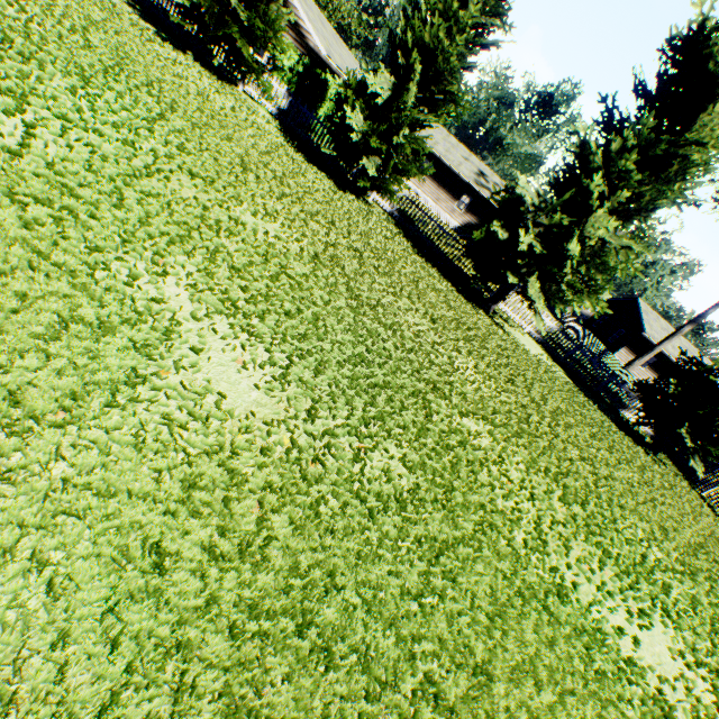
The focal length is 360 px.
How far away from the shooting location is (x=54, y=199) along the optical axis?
3.57 metres

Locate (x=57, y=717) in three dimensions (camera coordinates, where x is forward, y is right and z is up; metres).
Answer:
(1.43, -1.20, -1.43)

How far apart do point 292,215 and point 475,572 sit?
752 cm

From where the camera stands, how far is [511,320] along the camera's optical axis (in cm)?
1753

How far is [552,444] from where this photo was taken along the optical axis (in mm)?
7789

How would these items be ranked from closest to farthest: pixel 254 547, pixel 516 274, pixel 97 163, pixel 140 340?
pixel 254 547
pixel 140 340
pixel 97 163
pixel 516 274

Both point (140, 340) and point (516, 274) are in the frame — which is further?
point (516, 274)

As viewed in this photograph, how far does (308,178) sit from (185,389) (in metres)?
10.9

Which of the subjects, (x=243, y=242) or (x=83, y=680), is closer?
(x=83, y=680)

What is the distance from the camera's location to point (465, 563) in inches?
139

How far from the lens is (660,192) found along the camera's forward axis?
36.4 feet

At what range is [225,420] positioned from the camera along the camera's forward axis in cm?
294

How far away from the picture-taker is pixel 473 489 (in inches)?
179

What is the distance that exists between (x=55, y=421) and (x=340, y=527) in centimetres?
212

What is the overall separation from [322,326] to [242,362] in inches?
71.2

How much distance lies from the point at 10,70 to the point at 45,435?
19.5ft

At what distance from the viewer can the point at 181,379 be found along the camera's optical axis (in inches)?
121

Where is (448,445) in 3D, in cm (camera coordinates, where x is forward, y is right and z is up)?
(500, 124, -119)

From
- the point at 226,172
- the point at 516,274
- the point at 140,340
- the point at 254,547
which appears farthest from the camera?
the point at 516,274

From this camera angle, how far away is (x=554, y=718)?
2916 millimetres

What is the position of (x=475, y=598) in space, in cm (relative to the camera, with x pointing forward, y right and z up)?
(338, 109, -224)

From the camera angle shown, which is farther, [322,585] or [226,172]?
[226,172]

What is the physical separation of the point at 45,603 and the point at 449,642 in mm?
2742
